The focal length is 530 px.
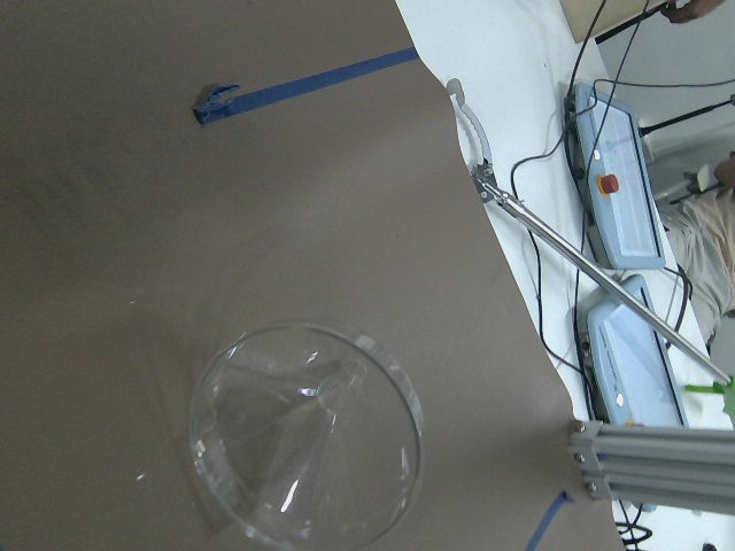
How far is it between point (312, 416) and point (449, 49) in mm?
525

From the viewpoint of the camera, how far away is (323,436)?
1.048 ft

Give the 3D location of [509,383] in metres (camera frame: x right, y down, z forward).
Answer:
(0.120, 0.090, 0.450)

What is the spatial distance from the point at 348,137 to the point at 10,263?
0.223 meters

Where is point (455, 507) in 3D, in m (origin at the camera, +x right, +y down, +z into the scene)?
(0.063, 0.165, 0.383)

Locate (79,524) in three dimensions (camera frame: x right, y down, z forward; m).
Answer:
(-0.124, 0.107, 0.230)

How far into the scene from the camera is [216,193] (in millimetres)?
301

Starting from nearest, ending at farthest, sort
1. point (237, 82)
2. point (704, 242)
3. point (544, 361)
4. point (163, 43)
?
point (163, 43)
point (237, 82)
point (544, 361)
point (704, 242)

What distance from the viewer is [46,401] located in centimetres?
23.0

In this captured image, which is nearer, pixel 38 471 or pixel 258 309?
pixel 38 471

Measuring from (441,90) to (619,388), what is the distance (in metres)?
0.512

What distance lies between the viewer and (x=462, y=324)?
423 millimetres

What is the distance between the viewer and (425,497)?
36.6 centimetres

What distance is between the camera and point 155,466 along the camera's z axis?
25.4cm

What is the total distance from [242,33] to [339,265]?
0.157m

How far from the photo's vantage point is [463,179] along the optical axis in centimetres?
45.5

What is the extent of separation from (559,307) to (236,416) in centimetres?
55.8

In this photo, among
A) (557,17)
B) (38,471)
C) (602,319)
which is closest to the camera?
(38,471)

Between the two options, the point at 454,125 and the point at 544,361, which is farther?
the point at 544,361

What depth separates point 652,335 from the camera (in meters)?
0.854

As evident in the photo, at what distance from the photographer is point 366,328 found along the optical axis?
14.07 inches

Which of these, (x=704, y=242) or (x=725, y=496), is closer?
(x=725, y=496)

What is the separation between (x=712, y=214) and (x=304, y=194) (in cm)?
177.9
